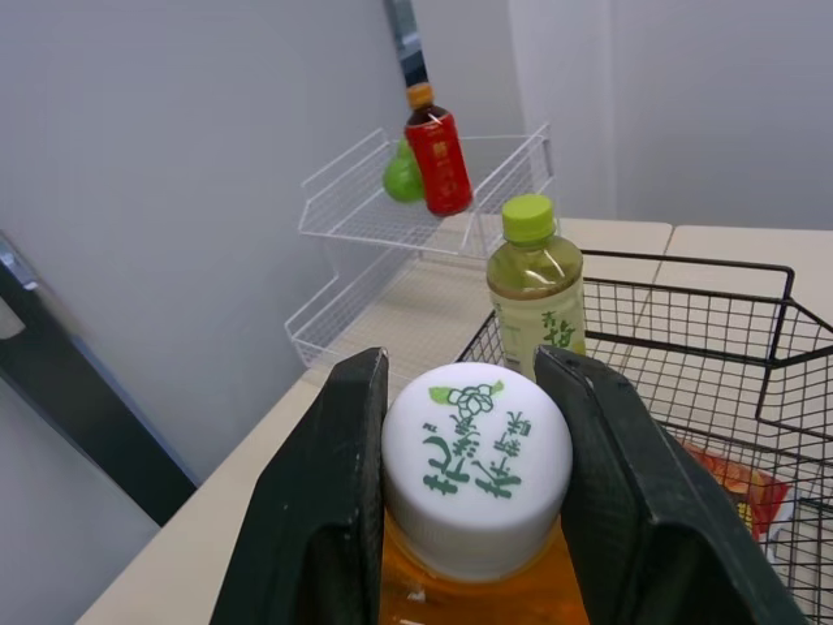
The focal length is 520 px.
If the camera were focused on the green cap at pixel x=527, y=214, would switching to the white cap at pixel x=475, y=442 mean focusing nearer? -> yes
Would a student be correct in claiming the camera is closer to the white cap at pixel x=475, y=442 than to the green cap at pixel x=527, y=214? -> yes
